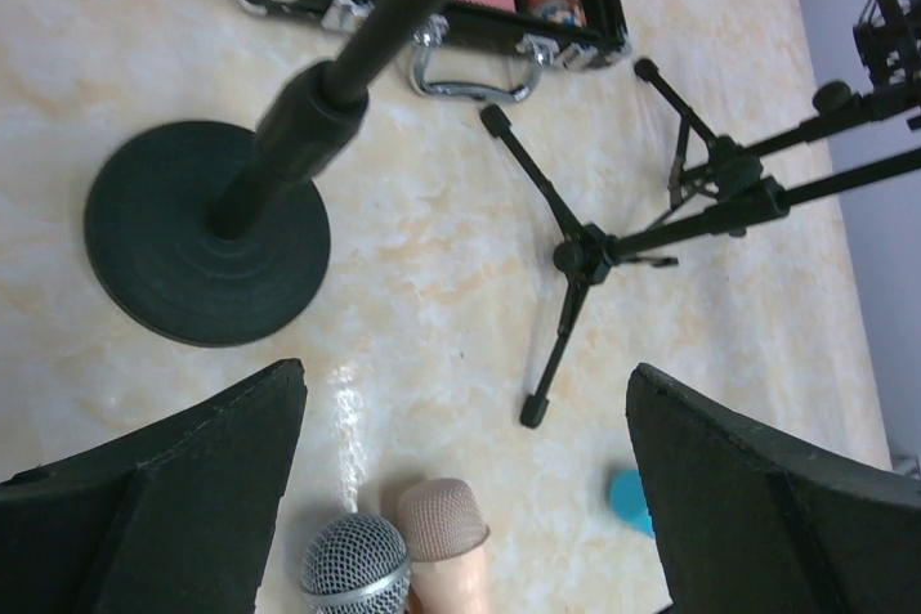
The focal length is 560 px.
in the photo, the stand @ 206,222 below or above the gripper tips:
Above
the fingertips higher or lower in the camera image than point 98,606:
Higher
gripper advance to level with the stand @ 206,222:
11.0 centimeters
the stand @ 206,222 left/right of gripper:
Left
